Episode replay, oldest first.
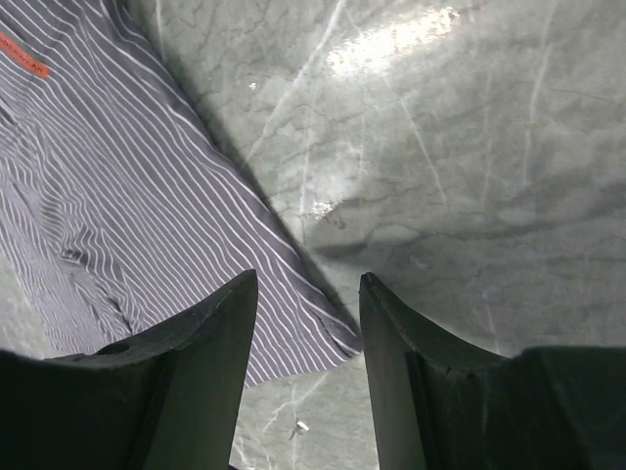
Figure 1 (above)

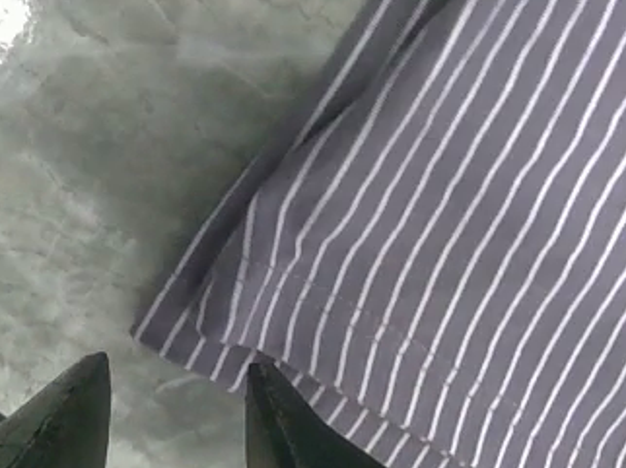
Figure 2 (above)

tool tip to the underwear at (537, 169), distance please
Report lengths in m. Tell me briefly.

Distance from the fingertips to the underwear at (537, 169): 0.087 m.

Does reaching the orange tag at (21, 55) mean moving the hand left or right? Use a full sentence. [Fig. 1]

To line up with the orange tag at (21, 55), the gripper must shift left.

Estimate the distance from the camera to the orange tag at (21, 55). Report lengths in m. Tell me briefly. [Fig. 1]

The depth of the orange tag at (21, 55) is 0.218 m.

